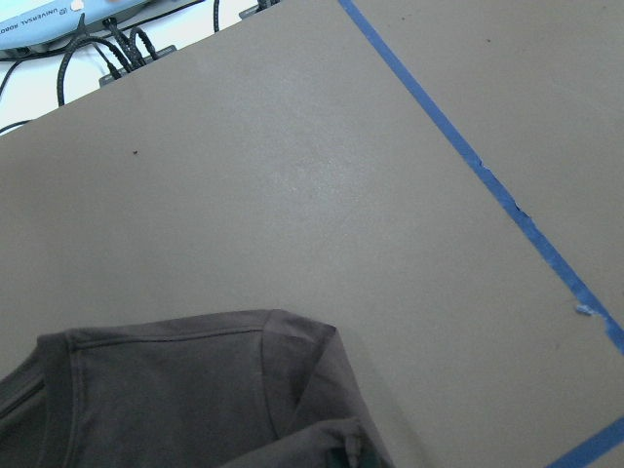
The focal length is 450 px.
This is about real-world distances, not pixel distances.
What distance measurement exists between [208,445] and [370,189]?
0.640ft

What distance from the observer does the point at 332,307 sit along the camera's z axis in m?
0.29

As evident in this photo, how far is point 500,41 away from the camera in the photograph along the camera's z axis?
0.36 m

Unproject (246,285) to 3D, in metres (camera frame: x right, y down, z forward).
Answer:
(-0.045, 0.035, 0.303)

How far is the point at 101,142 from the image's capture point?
1.180 ft

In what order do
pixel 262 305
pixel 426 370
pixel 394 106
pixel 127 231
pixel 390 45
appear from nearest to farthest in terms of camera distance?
pixel 426 370, pixel 262 305, pixel 127 231, pixel 394 106, pixel 390 45

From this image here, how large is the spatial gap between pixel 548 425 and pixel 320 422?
129 millimetres

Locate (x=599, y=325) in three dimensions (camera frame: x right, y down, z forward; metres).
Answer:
(0.173, 0.056, 0.272)

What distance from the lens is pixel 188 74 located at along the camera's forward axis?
1.247 feet

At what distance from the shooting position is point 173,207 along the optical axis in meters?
0.33

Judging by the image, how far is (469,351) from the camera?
273mm

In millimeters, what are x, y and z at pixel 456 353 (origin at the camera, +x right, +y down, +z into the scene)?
(87, 73, 274)

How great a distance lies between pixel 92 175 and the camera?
348mm

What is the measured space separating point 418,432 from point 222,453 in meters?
0.11

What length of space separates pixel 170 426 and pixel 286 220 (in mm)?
149

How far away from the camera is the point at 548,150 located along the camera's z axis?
0.32 meters

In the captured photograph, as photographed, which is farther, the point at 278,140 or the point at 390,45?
the point at 390,45

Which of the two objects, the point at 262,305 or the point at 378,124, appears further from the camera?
the point at 378,124

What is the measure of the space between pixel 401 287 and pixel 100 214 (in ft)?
0.73

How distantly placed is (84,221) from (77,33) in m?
0.28

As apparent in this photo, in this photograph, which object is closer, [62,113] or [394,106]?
[394,106]

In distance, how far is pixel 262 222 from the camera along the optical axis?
320mm

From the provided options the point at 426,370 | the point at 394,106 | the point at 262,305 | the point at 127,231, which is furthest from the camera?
the point at 394,106
